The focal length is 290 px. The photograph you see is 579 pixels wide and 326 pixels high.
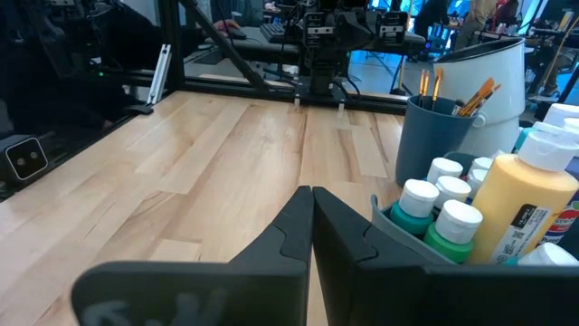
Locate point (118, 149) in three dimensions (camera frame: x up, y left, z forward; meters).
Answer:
(0.023, 0.265, 0.459)

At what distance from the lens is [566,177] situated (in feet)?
0.629

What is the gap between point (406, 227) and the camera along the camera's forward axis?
0.797ft

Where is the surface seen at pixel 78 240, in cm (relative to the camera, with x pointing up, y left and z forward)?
(-7.6, 21.1, 29.4)

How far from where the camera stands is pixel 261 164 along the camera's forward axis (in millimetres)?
455

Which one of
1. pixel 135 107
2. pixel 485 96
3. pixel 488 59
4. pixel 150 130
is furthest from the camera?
pixel 135 107

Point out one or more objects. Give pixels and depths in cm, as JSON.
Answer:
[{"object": "yellow bottle", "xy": [520, 204], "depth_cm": 19.8}]

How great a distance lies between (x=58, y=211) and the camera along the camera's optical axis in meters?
0.327

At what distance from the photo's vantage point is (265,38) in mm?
1137

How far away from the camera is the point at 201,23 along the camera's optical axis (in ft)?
2.145

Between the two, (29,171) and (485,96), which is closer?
(485,96)

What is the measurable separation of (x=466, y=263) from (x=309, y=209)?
0.207 meters

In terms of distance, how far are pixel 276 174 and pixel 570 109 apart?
0.323m

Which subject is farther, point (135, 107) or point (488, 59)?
point (135, 107)

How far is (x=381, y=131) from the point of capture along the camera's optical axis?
0.609m

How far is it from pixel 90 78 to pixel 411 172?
786 millimetres

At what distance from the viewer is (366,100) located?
29.30 inches

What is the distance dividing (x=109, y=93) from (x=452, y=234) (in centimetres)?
75.0
